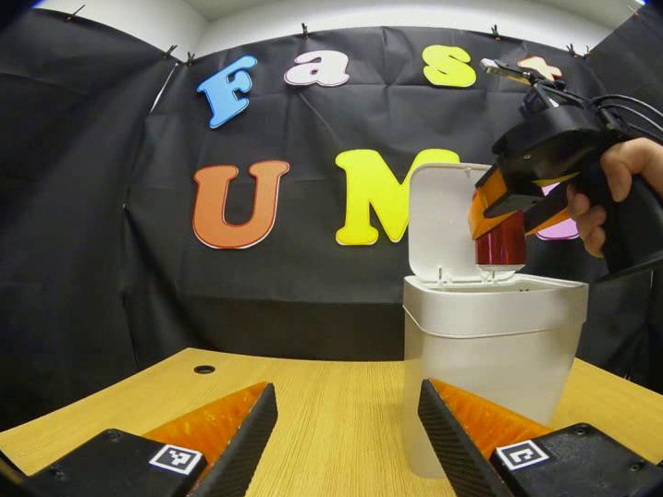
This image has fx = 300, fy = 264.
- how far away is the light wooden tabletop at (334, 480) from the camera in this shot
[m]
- 0.249 m
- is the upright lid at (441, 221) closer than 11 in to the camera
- no
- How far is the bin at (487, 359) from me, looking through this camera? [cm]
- 21.0 cm
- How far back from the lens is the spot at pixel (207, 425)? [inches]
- 3.6 in
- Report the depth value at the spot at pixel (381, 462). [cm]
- 28.4 cm
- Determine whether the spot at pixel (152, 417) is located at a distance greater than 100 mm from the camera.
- yes
